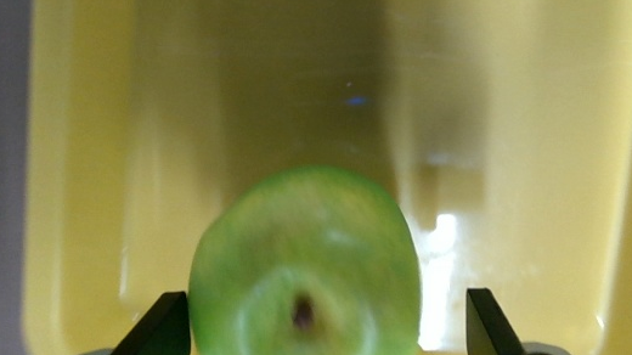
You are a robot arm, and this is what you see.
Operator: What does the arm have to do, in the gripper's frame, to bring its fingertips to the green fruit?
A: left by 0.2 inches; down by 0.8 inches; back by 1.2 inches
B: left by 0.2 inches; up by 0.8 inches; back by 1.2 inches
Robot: B
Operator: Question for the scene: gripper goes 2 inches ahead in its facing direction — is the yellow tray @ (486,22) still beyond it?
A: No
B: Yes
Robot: A
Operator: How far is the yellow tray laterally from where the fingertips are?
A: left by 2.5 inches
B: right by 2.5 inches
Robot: B
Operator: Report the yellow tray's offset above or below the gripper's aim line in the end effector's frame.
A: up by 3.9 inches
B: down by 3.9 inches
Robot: A
